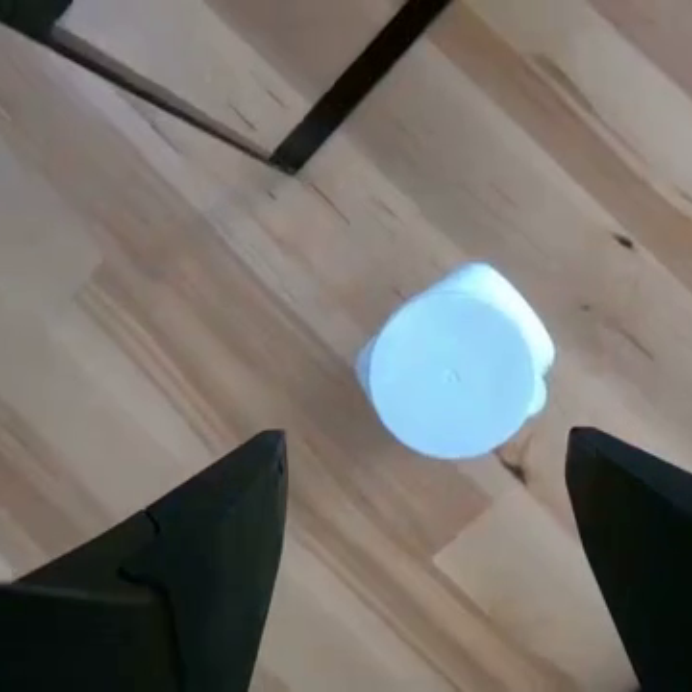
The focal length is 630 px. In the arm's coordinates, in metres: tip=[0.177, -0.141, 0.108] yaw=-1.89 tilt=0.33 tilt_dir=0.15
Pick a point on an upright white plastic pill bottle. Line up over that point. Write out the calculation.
Upright white plastic pill bottle: at (456, 362)
Where the gripper would land: (447, 417)
Offset right in the picture: about 0.001 m
Offset up in the picture: about 0.013 m
Picture right, in the arm's axes = (cos(yaw), sin(yaw)) = (cos(-1.89), sin(-1.89)) = (-0.314, -0.949)
Picture up, in the arm's axes = (-sin(yaw), cos(yaw)) = (0.949, -0.314)
Move = offset right * picture right + offset up * picture up = 0.001 * (-0.314, -0.949) + 0.013 * (0.949, -0.314) = (0.012, -0.005) m
New position = tip + move = (0.177, -0.141) + (0.012, -0.005) = (0.189, -0.146) m
Length of the move = sqrt(0.012^2 + (-0.005)^2) = 0.013 m
Already lined up (within 0.02 m)? 0.013 < 0.02, so yes
